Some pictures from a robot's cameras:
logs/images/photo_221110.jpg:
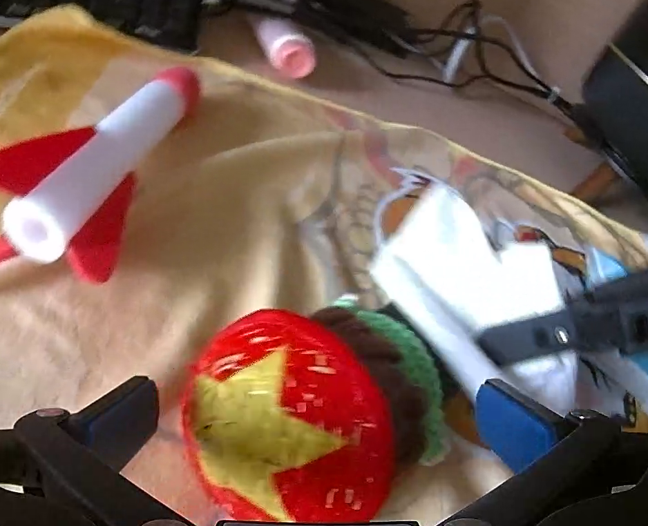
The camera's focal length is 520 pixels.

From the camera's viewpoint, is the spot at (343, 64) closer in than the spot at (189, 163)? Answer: No
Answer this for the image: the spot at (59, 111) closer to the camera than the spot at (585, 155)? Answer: Yes
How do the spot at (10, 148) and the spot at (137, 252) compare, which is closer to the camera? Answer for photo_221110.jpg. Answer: The spot at (10, 148)
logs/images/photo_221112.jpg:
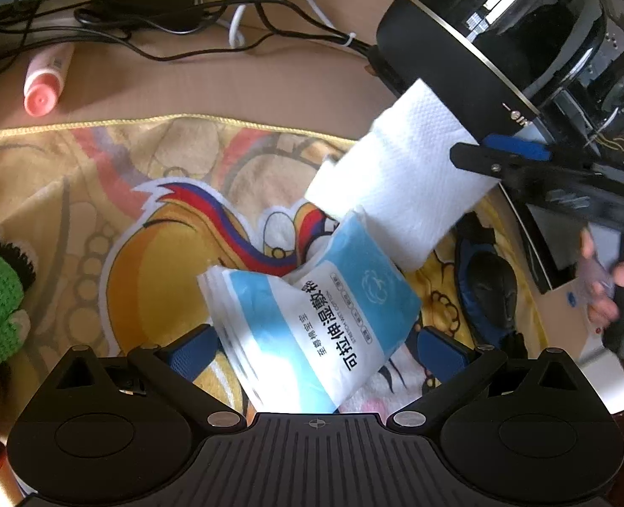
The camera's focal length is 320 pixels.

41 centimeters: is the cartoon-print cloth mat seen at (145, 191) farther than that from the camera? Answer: No
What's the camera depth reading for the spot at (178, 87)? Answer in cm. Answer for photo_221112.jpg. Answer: Approx. 21.6 centimeters
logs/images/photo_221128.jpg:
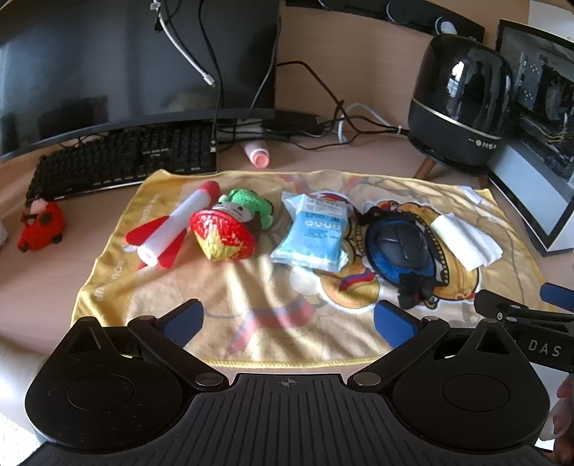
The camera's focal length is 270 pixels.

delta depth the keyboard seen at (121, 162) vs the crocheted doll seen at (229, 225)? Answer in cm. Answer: Approx. 13.8 centimeters
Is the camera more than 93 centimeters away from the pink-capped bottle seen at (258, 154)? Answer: No
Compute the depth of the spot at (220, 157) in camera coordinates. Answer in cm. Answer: Approx. 47.4 centimeters
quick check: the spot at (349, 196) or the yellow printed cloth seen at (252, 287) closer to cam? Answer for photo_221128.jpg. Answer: The yellow printed cloth seen at (252, 287)
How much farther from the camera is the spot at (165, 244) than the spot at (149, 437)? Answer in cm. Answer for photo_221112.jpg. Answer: Approx. 11.0 centimeters
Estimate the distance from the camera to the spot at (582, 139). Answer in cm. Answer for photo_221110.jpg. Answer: Approx. 57.9 centimeters
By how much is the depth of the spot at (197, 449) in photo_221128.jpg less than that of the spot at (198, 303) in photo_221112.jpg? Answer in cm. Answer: 11.9 centimeters
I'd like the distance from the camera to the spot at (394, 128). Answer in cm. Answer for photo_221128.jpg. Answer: Approx. 54.4 centimeters
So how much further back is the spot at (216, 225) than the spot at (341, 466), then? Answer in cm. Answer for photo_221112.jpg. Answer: Approx. 13.4 centimeters
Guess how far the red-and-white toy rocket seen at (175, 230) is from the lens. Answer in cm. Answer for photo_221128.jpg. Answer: Approx. 29.8 centimeters
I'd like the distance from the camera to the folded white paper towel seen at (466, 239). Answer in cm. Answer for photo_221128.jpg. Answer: Approx. 32.2 centimeters
